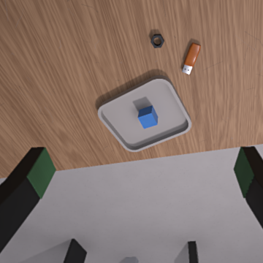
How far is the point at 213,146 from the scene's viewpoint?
0.389m

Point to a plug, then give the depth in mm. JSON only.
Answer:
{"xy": [190, 58], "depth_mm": 290}

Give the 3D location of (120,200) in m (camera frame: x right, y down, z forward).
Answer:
(-0.101, 0.678, 2.106)

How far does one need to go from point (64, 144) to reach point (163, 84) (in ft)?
0.772

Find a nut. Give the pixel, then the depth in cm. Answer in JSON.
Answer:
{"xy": [154, 44], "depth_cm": 28.9}

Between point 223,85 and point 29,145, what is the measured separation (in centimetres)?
38.4

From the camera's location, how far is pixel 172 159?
168.2 cm

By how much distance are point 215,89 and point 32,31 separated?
0.276m

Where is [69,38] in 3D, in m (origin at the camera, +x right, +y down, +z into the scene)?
(-0.085, -0.130, 0.310)

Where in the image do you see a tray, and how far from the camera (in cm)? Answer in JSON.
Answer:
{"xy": [140, 98], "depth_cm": 34.7}

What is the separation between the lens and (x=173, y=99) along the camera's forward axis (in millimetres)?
338

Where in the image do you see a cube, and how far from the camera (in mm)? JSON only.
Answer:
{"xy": [147, 117], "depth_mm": 338}

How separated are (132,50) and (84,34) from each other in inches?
2.69

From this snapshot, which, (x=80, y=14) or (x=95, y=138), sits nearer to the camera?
(x=80, y=14)

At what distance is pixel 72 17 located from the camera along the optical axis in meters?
0.293

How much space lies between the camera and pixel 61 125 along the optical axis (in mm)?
410

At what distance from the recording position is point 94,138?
1.372ft

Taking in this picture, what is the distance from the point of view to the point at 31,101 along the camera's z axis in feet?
1.265

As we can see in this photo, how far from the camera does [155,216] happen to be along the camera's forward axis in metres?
2.210
